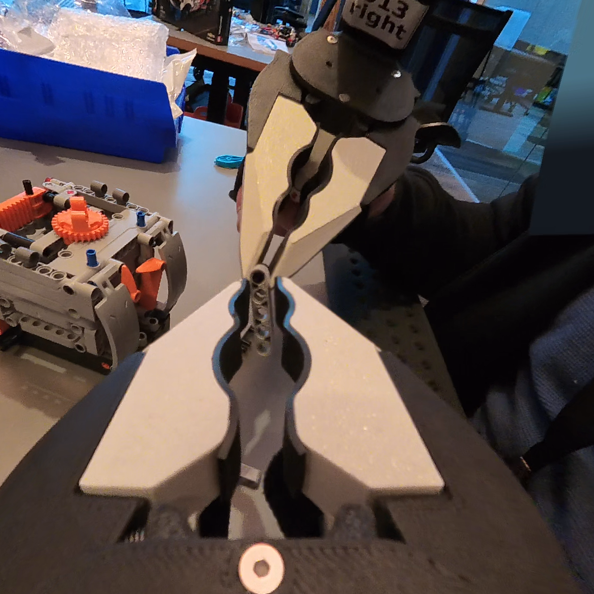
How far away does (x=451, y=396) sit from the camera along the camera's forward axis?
0.29 meters

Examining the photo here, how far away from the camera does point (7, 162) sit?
15.93 inches

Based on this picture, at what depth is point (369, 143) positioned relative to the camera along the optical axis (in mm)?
197

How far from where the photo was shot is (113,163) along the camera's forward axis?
46.8 centimetres

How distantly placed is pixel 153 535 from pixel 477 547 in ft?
0.16

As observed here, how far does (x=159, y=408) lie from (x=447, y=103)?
7.208 feet

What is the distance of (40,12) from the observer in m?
0.44

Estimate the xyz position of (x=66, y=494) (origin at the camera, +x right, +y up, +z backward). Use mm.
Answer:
(-40, -34, -56)

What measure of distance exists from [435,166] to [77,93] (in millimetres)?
3353

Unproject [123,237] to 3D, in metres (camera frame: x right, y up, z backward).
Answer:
(-0.105, 0.035, -0.208)

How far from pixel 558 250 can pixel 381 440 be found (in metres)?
0.28

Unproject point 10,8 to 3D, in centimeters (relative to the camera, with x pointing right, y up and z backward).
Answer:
(-33.2, 33.0, -40.6)

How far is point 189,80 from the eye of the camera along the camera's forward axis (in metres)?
2.31

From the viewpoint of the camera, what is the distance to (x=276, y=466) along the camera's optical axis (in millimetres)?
227

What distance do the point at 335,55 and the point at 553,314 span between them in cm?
22.7

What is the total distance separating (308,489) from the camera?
70 millimetres

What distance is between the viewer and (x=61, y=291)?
0.566ft

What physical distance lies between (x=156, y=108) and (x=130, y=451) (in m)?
0.48
